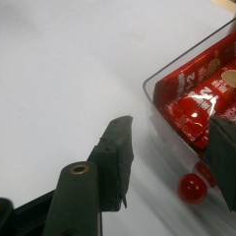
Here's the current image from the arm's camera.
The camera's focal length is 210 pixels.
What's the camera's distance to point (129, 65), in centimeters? That's 23.9 centimeters.
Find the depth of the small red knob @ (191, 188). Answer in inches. Looks like 4.5 inches.
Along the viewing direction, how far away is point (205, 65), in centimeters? 14.0 centimeters, roughly.
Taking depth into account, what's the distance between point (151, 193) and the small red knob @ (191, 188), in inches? Just about 1.8 inches.
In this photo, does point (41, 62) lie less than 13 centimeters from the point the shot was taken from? no
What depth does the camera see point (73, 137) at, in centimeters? Around 18.4 centimeters.
